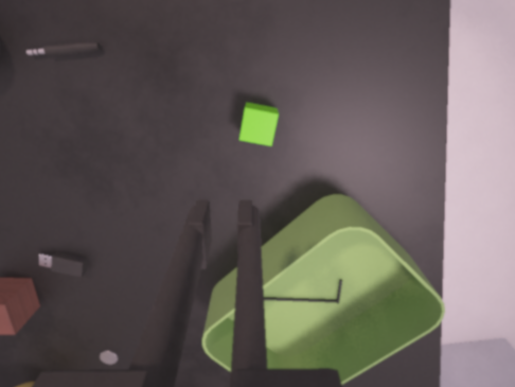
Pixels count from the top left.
How far does the hand have to reach forward to get level with point x=388, y=269? 11.2 centimeters
As seen by the hand camera, should the hand move up or down to line up on the hex key at pixel x=308, y=299? Down
How far forward, along the gripper's axis, is the coin at pixel x=108, y=356 from the tips of the jaws? 12.2 centimeters
Distance from the jaw tips to the tray at pixel x=331, y=329 along the approach axis? 11.3 centimeters
What distance along the pointing axis separates the jaws from the cube at pixel x=3, y=305? 9.4 centimeters
Estimate the gripper-frame move that brings the fingertips to the block at pixel x=259, y=124. 1.5 centimeters right, 1.4 centimeters up and 9.8 centimeters forward
Relative to my fingertips, how far to the side is the cube at pixel x=3, y=305? 19.6 centimeters left
which closer to fingertip, point x=267, y=317 or point x=339, y=34 Point x=339, y=34
